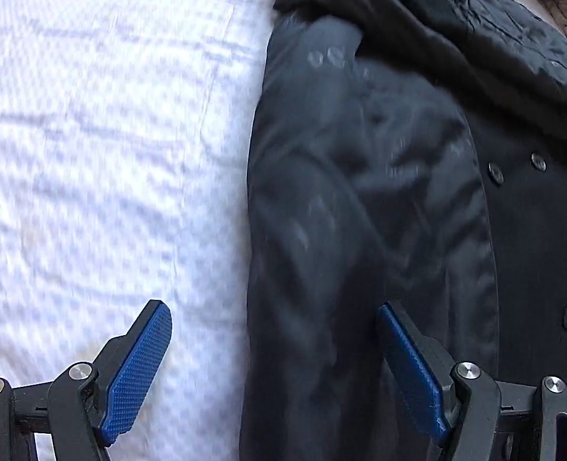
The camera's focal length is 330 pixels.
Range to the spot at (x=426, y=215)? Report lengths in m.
0.142 metres.

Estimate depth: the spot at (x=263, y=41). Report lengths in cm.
18.6 centimetres.

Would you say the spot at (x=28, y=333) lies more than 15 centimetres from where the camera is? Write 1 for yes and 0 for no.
0

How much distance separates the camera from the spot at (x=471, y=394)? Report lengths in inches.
2.4 inches.

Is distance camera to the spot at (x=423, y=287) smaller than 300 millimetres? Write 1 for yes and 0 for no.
1

